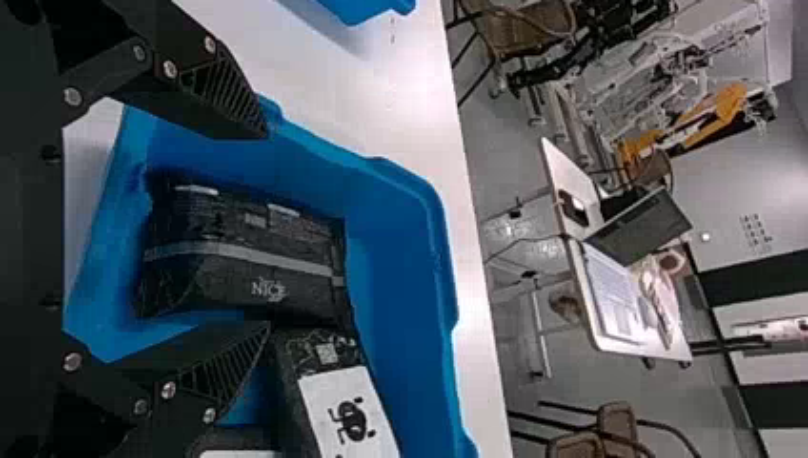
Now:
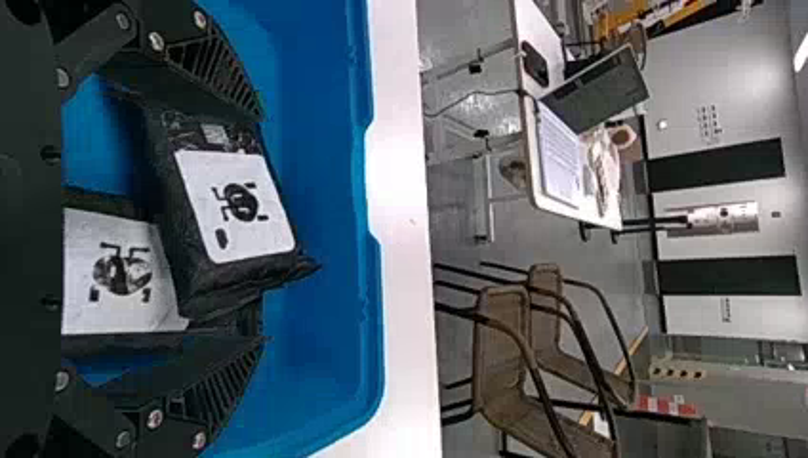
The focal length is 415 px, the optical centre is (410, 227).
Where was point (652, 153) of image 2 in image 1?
[701, 266]
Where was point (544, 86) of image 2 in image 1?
[584, 226]
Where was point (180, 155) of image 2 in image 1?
[302, 382]
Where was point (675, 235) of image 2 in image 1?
[753, 355]
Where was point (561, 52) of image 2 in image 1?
[594, 192]
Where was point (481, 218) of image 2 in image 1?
[534, 352]
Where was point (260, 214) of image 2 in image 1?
[368, 430]
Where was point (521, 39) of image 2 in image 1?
[557, 188]
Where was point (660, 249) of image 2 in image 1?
[738, 371]
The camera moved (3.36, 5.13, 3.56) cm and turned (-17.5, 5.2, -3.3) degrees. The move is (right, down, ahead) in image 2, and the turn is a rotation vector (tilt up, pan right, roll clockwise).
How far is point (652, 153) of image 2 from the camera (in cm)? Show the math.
Same point in image 1: (701, 266)
Lens distortion: small
With the camera's turn undone = (701, 266) rotated by (17.5, -5.2, 3.3) degrees = (652, 154)
Disparity in y = 154 - 153 = 1 px, too small to triangulate
Depth: about 868.7 cm
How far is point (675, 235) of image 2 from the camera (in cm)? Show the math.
Same point in image 1: (753, 355)
Lens distortion: small
With the camera's turn undone = (753, 355) rotated by (17.5, -5.2, 3.3) degrees = (676, 237)
Disparity in y = 237 - 235 = 2 px, too small to triangulate
Depth: about 851.5 cm
